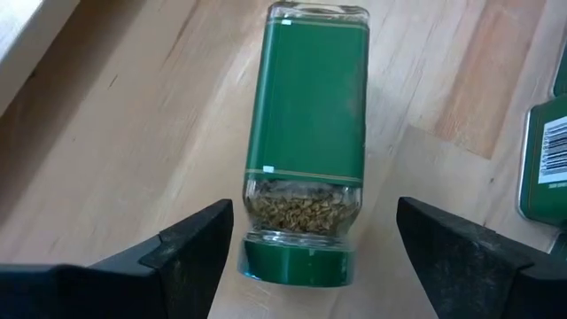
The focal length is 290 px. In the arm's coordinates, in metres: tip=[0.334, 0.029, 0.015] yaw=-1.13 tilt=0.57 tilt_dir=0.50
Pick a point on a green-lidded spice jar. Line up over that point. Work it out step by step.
Green-lidded spice jar: at (542, 193)
Where the gripper would land: (312, 211)
Gap right in the picture ~ 0.098 m
Gap up in the picture ~ 0.008 m
Picture right, in the arm's axes = (cos(yaw), sin(yaw)) = (cos(-1.13), sin(-1.13)) = (0.427, -0.904)
Picture up, in the arm's axes = (-sin(yaw), cos(yaw)) = (0.904, 0.427)
Move = gap right * picture right + gap up * picture up = 0.098 * (0.427, -0.904) + 0.008 * (0.904, 0.427) = (0.049, -0.085) m
New position = tip + move = (0.334, 0.029) + (0.049, -0.085) = (0.383, -0.056) m
Length of the move = sqrt(0.049**2 + (-0.085)**2) = 0.098 m
Lined up before the move (within 0.02 m)? 0.098 >= 0.02, so no
